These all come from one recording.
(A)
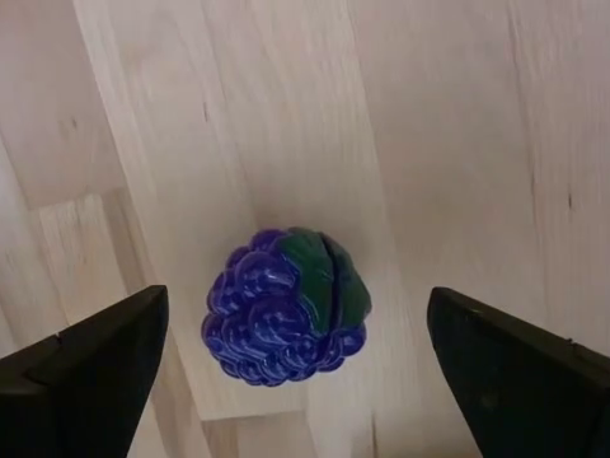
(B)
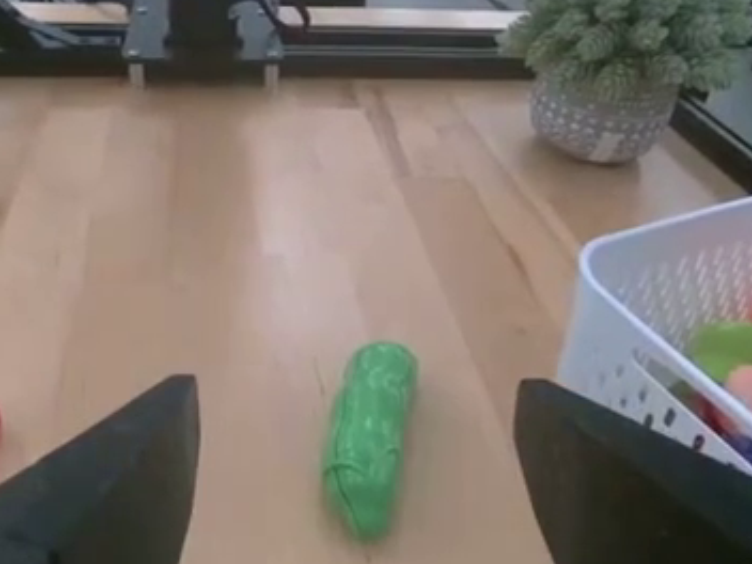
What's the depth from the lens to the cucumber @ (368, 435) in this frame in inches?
10.2 in

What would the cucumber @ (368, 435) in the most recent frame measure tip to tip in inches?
3.1 in

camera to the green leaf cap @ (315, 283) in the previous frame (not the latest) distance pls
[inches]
4.5 in

